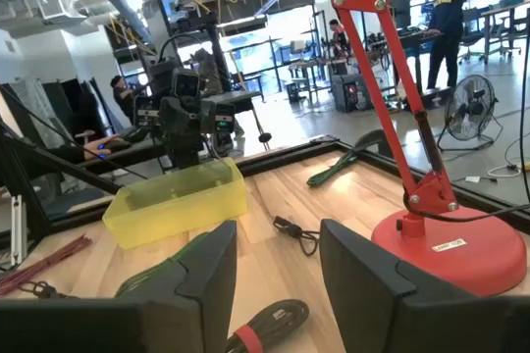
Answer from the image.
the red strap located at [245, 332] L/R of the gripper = left
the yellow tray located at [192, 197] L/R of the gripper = left
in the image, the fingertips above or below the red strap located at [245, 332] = above
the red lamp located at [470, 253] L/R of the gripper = right
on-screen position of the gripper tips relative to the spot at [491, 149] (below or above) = below
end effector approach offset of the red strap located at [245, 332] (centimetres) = 12
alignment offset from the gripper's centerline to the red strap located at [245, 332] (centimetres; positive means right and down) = [-2, 17]
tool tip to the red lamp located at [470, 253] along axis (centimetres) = 17
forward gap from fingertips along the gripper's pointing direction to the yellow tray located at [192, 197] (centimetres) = 40
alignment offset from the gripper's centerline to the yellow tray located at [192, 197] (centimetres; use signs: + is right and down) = [-11, 17]
